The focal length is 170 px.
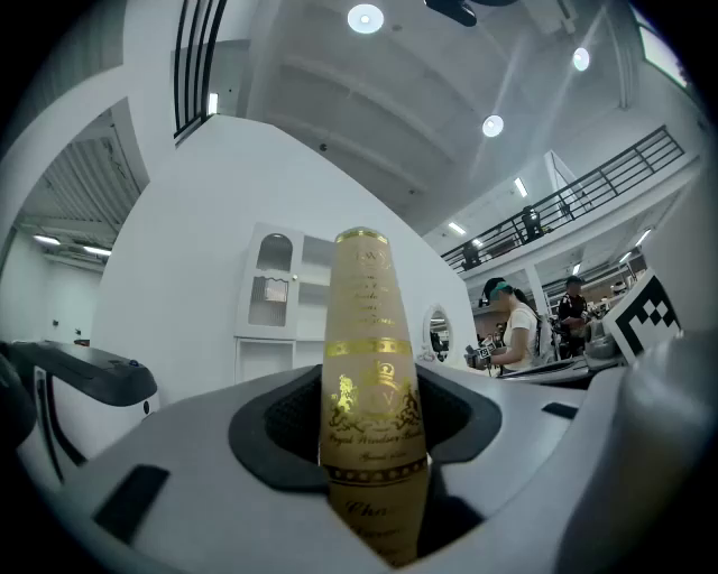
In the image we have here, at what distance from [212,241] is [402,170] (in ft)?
16.228

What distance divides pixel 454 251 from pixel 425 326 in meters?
4.833

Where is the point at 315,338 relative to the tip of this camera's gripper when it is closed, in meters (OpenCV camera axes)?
(-0.249, 0.239, 0.766)

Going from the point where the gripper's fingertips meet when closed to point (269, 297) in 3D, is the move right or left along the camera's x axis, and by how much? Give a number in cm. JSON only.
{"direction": "left", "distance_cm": 47.3}

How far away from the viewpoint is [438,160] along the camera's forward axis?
3879 mm

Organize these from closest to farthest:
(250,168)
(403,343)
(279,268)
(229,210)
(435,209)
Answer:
(403,343)
(279,268)
(229,210)
(250,168)
(435,209)

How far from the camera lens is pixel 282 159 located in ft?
4.853

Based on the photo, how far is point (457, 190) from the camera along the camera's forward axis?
461.0cm

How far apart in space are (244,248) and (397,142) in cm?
451.5

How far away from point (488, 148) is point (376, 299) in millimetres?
6044

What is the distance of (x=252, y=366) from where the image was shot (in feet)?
2.573

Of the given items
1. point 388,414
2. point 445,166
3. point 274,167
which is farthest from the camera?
point 445,166

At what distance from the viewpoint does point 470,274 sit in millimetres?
4494

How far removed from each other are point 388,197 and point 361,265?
5730mm

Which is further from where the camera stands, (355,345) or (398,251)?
(398,251)

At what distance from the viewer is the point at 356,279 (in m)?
0.106

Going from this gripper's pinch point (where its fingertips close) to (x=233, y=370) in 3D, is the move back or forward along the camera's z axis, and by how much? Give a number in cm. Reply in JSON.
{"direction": "forward", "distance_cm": 58.0}

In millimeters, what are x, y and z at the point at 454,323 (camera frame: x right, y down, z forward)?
(1244, 520, 2036)

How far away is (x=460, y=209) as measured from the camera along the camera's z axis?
16.889 ft

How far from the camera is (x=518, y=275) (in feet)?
11.235

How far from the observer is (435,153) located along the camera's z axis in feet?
12.112

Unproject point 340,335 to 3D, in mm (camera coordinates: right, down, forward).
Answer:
(-11, 29, 93)

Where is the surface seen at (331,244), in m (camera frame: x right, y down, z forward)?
(-0.202, -0.274, 1.154)

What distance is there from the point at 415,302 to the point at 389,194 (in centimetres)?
440.7

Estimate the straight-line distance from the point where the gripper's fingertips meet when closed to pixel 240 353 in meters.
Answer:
0.928

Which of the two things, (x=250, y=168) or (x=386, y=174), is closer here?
(x=250, y=168)

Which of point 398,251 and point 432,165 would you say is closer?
point 398,251
